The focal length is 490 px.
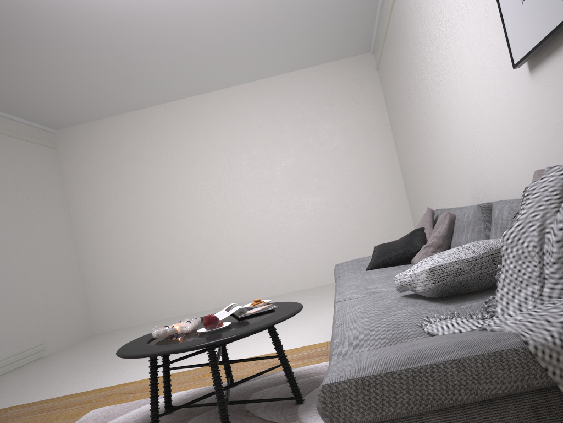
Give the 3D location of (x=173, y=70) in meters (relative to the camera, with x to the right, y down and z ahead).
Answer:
(-1.64, -1.82, 6.27)

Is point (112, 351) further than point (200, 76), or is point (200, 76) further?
point (200, 76)

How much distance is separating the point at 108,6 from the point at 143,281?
4229 mm

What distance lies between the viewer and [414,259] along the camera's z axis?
3022mm

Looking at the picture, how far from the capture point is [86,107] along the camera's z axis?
22.7 ft

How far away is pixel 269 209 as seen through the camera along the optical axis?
729cm

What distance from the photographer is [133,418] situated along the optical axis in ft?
8.75

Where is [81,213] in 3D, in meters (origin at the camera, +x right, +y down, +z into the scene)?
(-3.39, 0.02, 7.53)

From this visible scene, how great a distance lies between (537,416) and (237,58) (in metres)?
6.04

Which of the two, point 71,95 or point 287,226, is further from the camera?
point 287,226

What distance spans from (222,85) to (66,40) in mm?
2629

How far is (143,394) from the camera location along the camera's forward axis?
10.4 feet

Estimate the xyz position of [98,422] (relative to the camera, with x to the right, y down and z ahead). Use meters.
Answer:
(-1.14, 1.18, 2.75)

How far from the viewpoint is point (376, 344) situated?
1402 millimetres

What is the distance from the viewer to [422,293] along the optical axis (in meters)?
1.80

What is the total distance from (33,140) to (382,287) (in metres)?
6.29

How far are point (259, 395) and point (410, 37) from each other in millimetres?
3547

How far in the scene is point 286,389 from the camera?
259 cm

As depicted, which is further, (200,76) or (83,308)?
(83,308)

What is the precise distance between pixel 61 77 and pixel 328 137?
142 inches

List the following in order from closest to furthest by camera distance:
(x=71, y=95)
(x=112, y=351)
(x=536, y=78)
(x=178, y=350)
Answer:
(x=178, y=350)
(x=536, y=78)
(x=112, y=351)
(x=71, y=95)

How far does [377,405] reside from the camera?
941 mm

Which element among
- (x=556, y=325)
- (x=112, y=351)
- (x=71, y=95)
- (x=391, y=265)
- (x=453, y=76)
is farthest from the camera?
(x=71, y=95)
